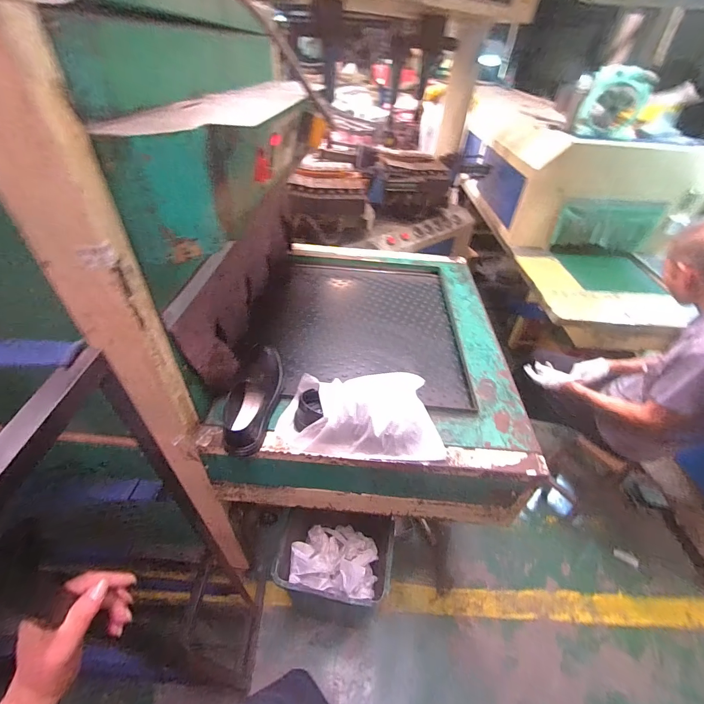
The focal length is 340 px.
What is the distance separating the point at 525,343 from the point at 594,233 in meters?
0.707

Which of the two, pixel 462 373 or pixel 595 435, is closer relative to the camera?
pixel 462 373

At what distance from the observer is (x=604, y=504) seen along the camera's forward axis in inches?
65.27

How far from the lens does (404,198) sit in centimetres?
198.9

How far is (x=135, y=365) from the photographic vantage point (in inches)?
22.42

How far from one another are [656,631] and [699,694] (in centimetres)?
18.4

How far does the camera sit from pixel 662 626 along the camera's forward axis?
1.354m

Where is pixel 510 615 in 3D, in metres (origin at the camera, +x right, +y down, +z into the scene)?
(0.608, 1.014, 1.318)

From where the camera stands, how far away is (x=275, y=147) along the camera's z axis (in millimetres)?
705

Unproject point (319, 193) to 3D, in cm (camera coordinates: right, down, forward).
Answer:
(-16.0, -78.3, 169.4)

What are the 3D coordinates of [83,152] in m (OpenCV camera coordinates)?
(-0.309, -0.230, 0.395)

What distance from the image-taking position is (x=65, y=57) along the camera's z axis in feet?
1.195

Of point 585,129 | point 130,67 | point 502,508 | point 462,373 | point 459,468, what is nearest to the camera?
point 130,67

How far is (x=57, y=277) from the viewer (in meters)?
0.470

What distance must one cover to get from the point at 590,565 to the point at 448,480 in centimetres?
122.5

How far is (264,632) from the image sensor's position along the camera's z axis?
1.207 meters

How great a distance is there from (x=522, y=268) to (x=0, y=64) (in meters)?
1.868

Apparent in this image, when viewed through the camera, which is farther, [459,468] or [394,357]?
[394,357]

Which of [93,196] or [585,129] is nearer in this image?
[93,196]

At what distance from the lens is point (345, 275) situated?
135.5 cm

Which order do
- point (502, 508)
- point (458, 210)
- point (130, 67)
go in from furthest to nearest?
point (458, 210)
point (502, 508)
point (130, 67)

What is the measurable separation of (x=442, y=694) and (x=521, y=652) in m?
0.327

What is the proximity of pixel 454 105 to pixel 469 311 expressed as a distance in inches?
66.94
